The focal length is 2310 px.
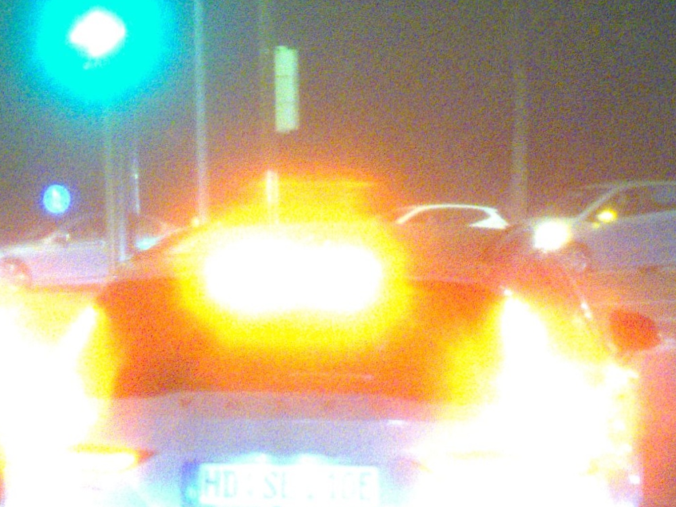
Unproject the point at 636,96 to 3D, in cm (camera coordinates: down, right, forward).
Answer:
(-438, 839, 6516)

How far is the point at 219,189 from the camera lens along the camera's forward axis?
103ft

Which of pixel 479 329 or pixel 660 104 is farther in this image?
pixel 660 104

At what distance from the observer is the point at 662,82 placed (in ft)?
213

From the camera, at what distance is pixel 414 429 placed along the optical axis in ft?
19.5

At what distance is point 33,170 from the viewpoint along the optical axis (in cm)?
5116

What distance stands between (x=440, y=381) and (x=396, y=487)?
0.54m

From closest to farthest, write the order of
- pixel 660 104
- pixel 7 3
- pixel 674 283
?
pixel 674 283 < pixel 7 3 < pixel 660 104

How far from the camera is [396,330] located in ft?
19.7

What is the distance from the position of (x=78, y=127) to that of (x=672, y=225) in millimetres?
17857

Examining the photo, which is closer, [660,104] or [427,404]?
[427,404]

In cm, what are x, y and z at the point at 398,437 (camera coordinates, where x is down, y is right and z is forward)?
(47, 15, 593)

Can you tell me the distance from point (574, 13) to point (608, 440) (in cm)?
4466

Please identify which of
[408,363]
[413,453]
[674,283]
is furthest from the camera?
[674,283]

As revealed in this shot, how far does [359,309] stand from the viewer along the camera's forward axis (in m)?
6.03

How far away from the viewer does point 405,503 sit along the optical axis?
5.94 meters

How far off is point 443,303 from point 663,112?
202 feet

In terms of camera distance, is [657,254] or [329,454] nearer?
[329,454]

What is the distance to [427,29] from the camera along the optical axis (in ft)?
173

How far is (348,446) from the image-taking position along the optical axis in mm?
5936

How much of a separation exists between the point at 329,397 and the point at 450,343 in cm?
93

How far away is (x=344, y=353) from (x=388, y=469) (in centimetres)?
33

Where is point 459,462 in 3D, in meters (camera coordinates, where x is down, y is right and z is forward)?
(0.53, 0.31, 5.92)
